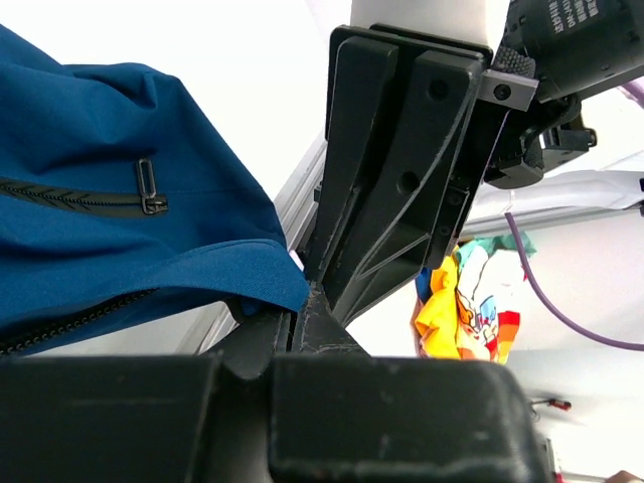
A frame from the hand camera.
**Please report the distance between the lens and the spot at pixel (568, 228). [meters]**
0.764 m.

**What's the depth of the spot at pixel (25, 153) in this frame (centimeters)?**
20.3 cm.

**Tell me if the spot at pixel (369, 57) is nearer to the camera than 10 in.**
Yes.

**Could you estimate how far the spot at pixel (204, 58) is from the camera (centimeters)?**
36.6 cm.

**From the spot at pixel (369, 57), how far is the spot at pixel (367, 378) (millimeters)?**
133 mm.

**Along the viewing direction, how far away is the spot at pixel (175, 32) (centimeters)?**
33.9 cm.

